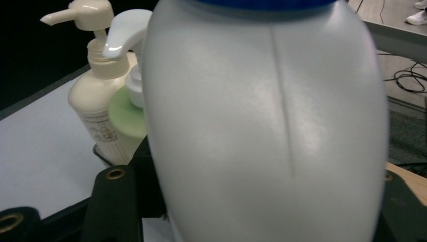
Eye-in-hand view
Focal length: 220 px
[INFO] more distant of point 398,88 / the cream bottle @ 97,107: point 398,88
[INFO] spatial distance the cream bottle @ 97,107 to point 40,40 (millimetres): 1311
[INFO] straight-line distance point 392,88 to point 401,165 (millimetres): 648
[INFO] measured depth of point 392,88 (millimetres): 1499
